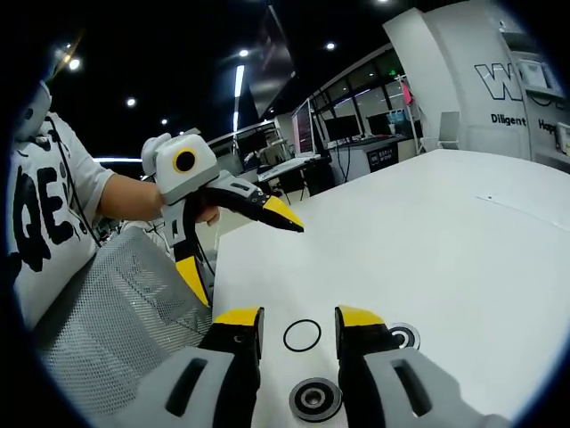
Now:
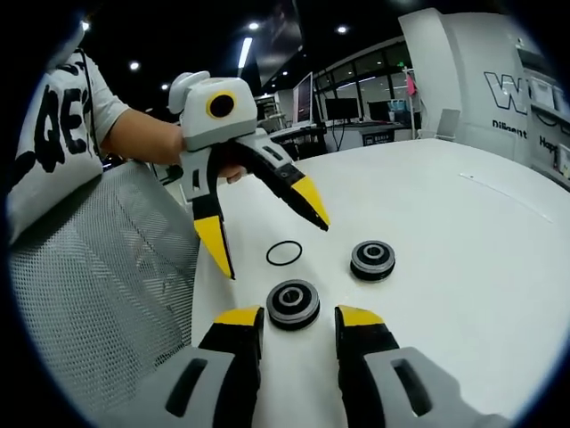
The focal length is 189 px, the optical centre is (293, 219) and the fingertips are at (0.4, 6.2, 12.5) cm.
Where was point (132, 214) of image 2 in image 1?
[140, 287]
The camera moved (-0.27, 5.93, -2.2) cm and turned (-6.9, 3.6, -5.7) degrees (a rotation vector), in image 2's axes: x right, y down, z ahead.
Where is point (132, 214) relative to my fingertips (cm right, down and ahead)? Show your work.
Match in image 1: (140, 287)
Lens distortion: too large to triangulate
Depth by eye ≈ 18.6 cm
Right of the camera ≈ -21.8 cm
Down from the camera ≈ -0.7 cm
Offset = (right, down, depth) - fingertips = (-21.8, -0.7, 18.6) - (0.4, 6.2, 12.5) = (-22.2, -6.9, 6.1) cm
Would the fingertips close on that exact spot? no
